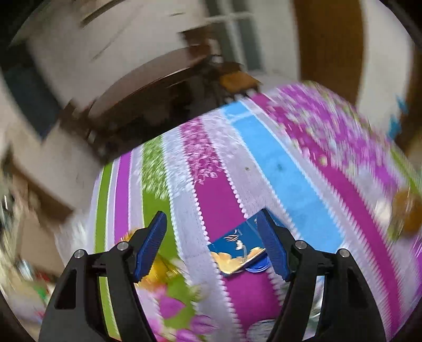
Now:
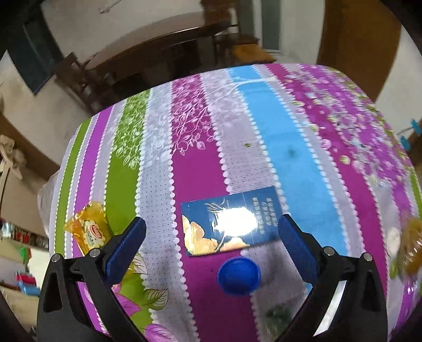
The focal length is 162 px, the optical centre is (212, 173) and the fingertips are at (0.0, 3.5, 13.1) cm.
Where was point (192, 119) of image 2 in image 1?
[203, 156]
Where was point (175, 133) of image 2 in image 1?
[192, 168]
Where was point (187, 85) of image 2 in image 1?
[192, 129]
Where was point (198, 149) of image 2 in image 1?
[213, 178]
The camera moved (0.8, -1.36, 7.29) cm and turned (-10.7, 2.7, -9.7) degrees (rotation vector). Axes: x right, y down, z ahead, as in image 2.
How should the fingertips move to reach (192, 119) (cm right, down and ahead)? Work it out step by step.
In image 1: (203, 156)
Lens distortion: small
With the camera's turn undone = (203, 156) rotated by (10.7, -2.7, 9.7) degrees = (201, 122)
Parallax in x = 201 - 192 = 9 px, too small to triangulate
Depth ~ 22.9 cm
Right of the camera ~ -2.9 cm
Down from the camera ~ -8.0 cm
From the fingertips = (right, down, depth) - fingertips = (-2.9, -8.0, 22.9) - (0.0, 3.5, 13.1) = (-2.9, -11.5, 9.8) cm
Between the fingers? no
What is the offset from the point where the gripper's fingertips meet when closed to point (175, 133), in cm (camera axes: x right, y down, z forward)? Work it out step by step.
In image 1: (192, 168)
Lens distortion: too large to triangulate
Depth ~ 22.2 cm
Right of the camera ~ -5.3 cm
Down from the camera ~ -5.8 cm
From the fingertips = (right, down, depth) - fingertips = (-5.3, -5.8, 22.2) - (0.0, 3.5, 13.1) = (-5.3, -9.3, 9.1) cm
Between the fingers? no
